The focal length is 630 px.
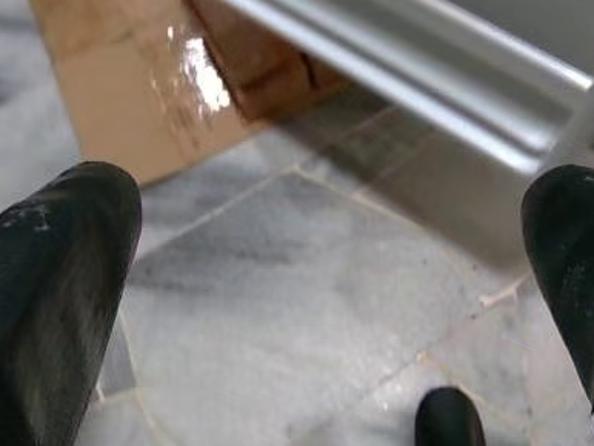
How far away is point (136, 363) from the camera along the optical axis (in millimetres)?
746

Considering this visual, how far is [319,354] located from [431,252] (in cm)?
17.4

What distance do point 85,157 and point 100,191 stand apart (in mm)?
792

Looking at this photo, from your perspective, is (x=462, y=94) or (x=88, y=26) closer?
(x=462, y=94)

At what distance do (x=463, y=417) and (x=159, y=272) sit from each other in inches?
15.19

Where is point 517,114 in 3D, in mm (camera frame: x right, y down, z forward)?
(153, -76, 426)

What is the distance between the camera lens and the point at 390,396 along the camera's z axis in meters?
0.693

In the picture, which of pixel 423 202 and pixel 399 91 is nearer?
pixel 399 91

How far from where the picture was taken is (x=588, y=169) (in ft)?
0.309

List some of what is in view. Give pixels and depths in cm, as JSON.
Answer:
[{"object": "marble floor", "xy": [291, 303], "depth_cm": 73.9}]

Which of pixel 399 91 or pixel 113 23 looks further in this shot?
pixel 113 23

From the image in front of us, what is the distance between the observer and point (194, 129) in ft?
2.685

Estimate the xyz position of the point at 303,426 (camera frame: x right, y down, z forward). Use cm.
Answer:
(0.7, 22.0, 69.8)

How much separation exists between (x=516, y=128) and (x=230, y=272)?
16.72 inches

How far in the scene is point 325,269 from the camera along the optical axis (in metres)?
0.744

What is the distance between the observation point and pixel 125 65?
2.844 ft

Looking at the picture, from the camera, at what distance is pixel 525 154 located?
435 mm

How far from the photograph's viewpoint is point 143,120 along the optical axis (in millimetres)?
834
